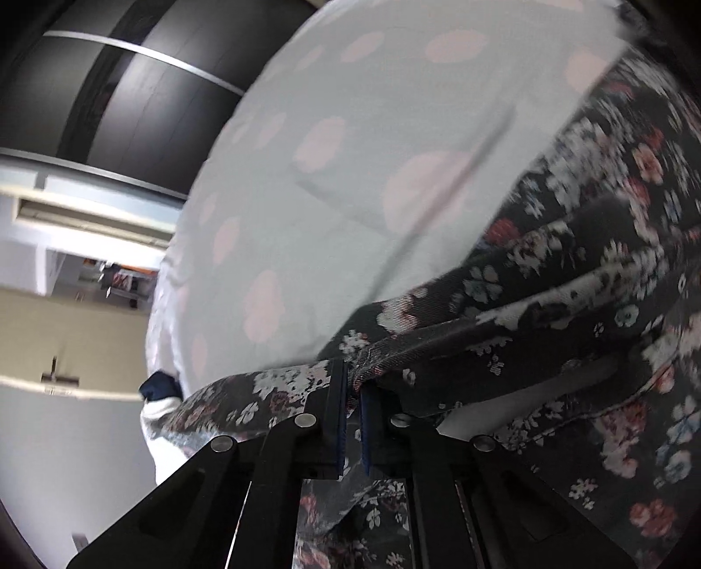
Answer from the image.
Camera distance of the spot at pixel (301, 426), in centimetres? 7.4 centimetres
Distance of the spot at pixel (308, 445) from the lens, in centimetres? 7.0 centimetres
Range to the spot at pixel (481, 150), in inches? 5.7 inches
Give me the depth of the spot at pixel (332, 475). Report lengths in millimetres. 65 millimetres
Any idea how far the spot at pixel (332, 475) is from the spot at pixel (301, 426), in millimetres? 18 millimetres
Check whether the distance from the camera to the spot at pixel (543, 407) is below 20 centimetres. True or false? true
